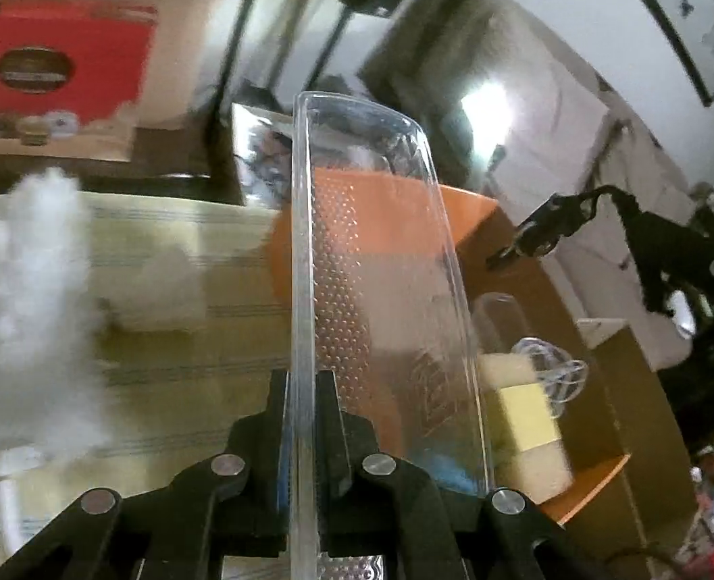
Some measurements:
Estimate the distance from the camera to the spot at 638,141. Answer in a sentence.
In this image, the depth of the spot at 638,141 is roughly 44.6 inches.

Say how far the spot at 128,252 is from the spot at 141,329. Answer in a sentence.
The distance of the spot at 128,252 from the spot at 141,329 is about 3.0 inches.

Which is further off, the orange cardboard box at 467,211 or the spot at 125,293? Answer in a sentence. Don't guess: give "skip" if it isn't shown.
Between the orange cardboard box at 467,211 and the spot at 125,293, the one lying at greater depth is the orange cardboard box at 467,211.

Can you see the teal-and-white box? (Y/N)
N.

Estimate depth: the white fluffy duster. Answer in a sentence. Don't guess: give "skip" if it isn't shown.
In camera coordinates, the white fluffy duster has a depth of 6.5 inches.

